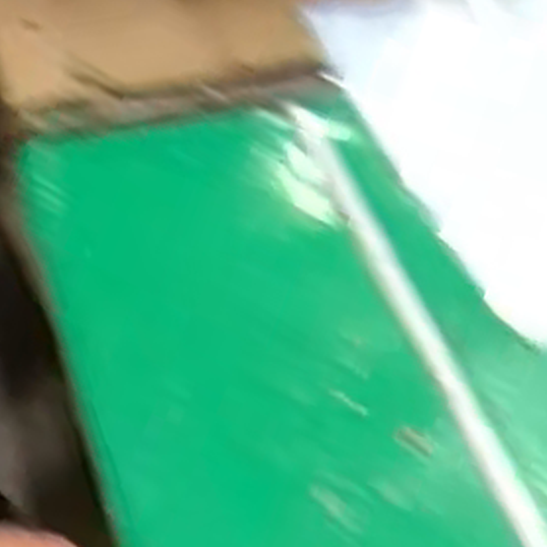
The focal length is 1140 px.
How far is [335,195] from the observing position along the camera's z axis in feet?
1.857

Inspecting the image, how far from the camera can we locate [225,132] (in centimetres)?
58.3

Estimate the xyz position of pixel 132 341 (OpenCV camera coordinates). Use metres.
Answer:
(-0.062, 0.030, 0.507)

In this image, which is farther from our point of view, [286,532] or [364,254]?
[364,254]

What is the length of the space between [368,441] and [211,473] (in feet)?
0.218

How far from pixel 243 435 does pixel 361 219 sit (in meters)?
0.132

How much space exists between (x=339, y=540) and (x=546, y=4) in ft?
1.177

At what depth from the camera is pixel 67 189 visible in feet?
1.809

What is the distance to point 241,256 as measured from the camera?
53.7 centimetres

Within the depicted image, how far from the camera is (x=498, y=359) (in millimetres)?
534

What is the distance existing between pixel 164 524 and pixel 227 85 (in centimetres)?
25.7

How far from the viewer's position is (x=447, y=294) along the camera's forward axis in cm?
54.6

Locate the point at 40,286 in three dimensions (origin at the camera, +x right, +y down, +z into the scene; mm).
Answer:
(-107, 6, 525)

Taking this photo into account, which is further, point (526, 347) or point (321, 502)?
point (526, 347)

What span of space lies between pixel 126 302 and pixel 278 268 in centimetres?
7.2

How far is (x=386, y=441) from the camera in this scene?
48.9cm

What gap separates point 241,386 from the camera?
498 millimetres

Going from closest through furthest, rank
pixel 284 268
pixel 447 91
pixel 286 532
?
pixel 286 532 → pixel 284 268 → pixel 447 91

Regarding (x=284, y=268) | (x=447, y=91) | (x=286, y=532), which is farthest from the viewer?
(x=447, y=91)

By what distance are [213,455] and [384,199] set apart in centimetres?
16.6

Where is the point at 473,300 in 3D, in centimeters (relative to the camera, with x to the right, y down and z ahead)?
(9.1, 1.1, 54.5)

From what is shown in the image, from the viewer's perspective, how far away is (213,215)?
55.0 cm
